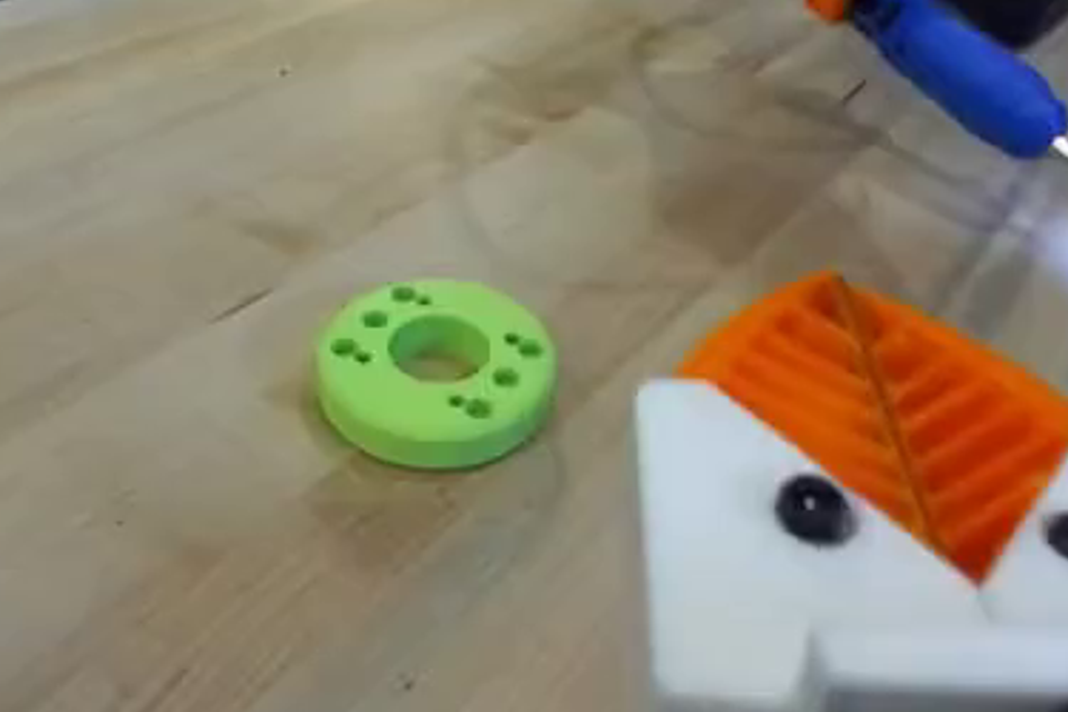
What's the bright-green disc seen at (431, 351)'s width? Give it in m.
0.085 metres

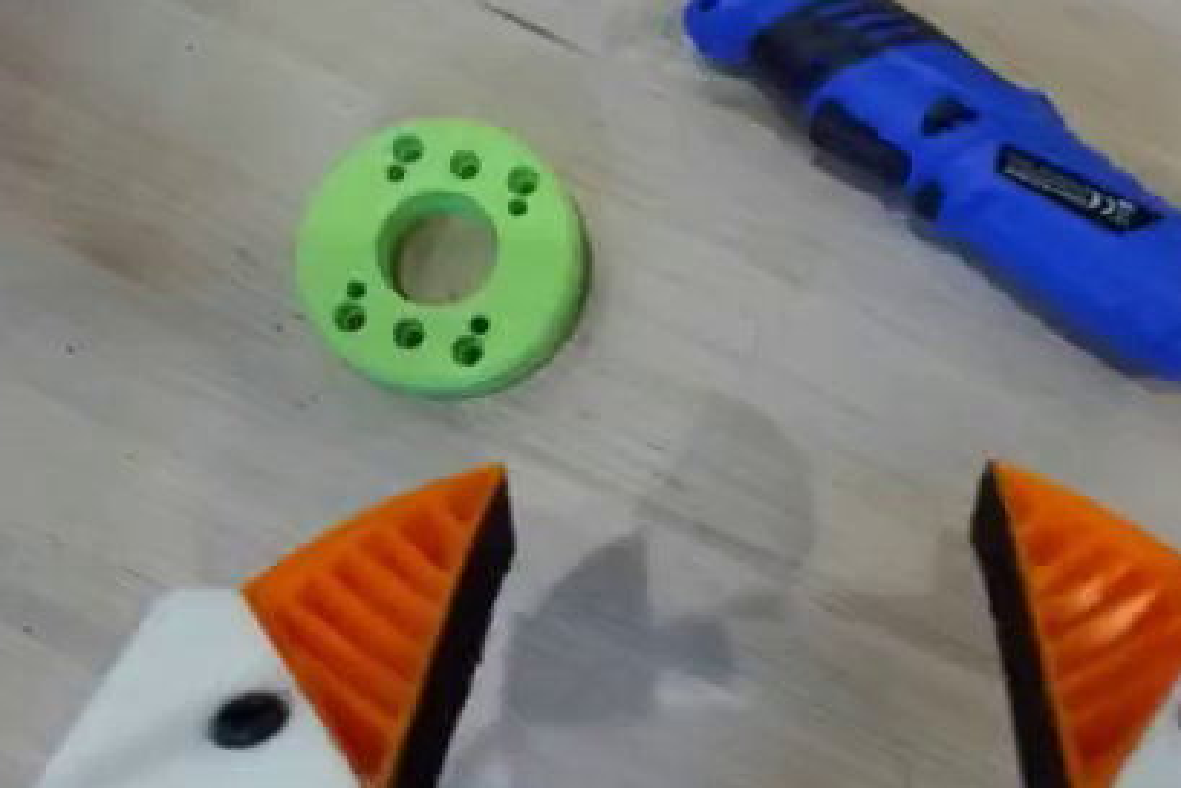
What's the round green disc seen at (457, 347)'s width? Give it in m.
0.089 metres

